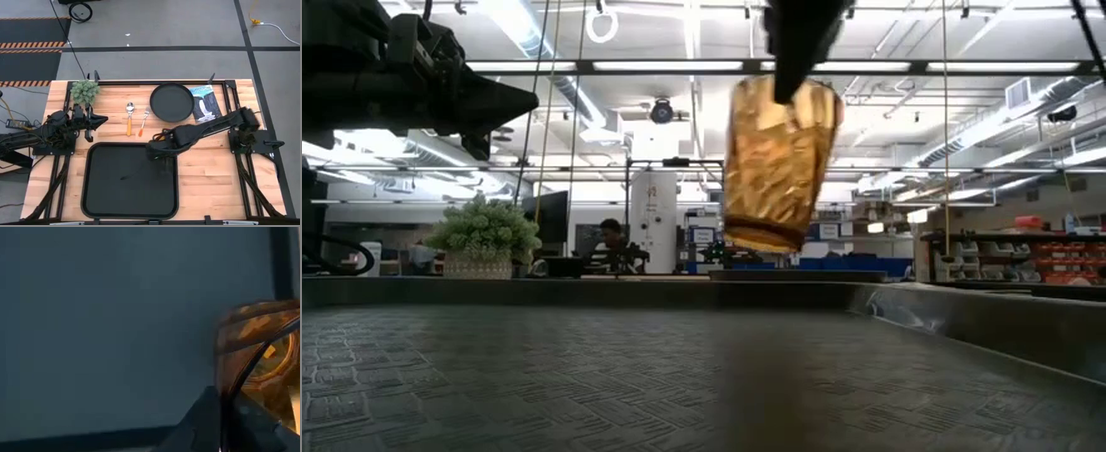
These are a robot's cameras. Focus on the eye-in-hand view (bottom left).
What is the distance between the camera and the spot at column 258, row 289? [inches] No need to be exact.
approx. 9 inches
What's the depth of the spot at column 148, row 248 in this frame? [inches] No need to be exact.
approx. 10 inches
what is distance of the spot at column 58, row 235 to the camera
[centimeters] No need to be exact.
approx. 26 centimeters
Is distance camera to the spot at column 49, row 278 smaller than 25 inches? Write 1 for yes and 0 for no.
1
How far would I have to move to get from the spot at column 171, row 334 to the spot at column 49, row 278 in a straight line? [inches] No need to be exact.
approx. 5 inches
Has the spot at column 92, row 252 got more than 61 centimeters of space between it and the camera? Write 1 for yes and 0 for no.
0
